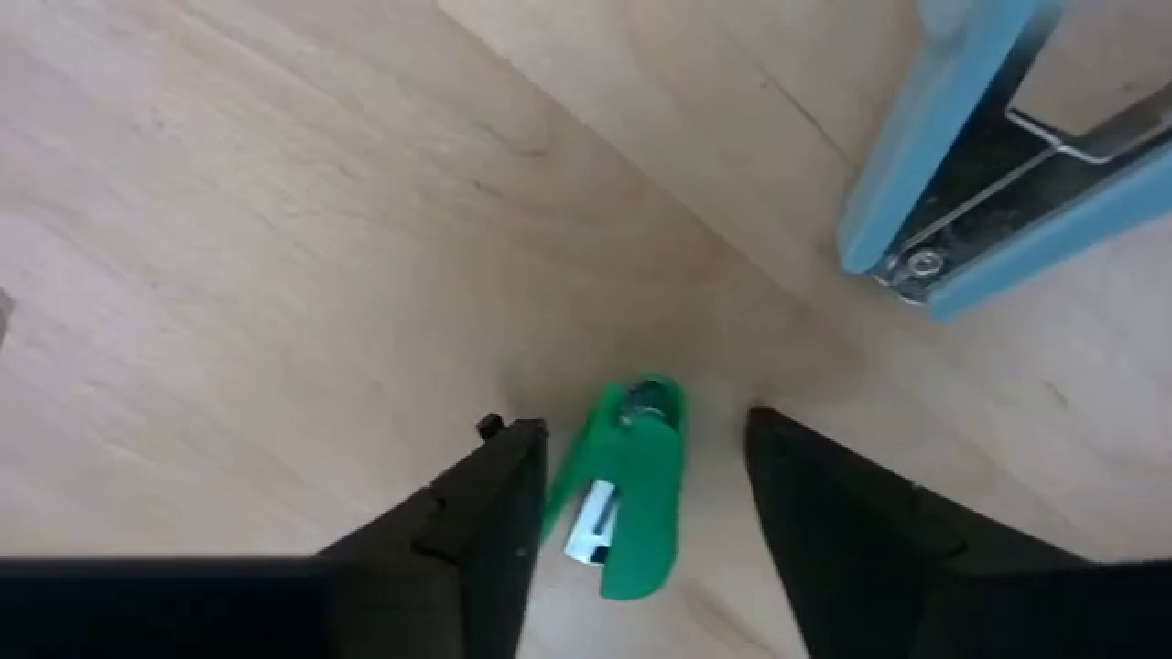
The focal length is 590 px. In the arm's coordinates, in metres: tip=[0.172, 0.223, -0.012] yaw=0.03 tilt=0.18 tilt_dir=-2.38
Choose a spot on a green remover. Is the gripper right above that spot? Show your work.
Green remover: pixel (625, 493)
Where the gripper would land: (645, 433)
Gap right in the image ≈ -0.002 m
Gap up in the image ≈ -0.006 m
Image right, in the arm's axes = (cos(yaw), sin(yaw)) = (cos(0.03), sin(0.03)) = (1.000, 0.030)
Image up, in the arm's axes = (-sin(yaw), cos(yaw)) = (-0.030, 1.000)
Move = gap right × image right + gap up × image up = -0.002 × (1.000, 0.030) + (-0.006) × (-0.030, 1.000) = (-0.002, -0.006) m
Goal = tip + move = (0.172, 0.223) + (-0.002, -0.006) = (0.170, 0.217) m
Distance to move = √((-0.002)² + (-0.006)²) = 0.006 m
Lined up (within 0.02 m)? 0.006 < 0.02, so yes
